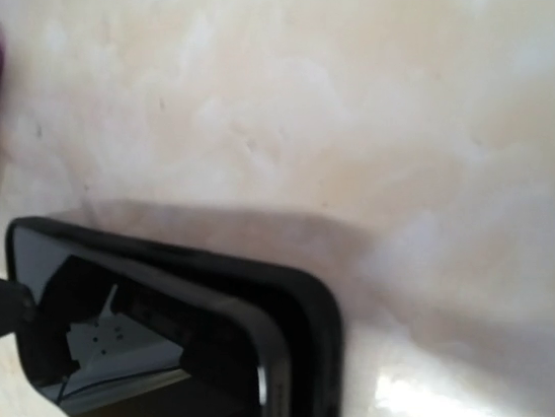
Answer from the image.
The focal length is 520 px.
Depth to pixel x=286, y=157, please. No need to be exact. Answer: Around 13 cm
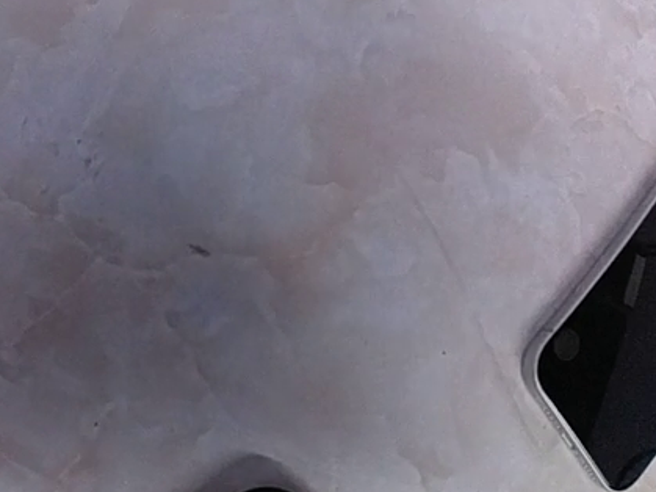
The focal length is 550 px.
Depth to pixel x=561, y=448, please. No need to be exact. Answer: Around 17 cm
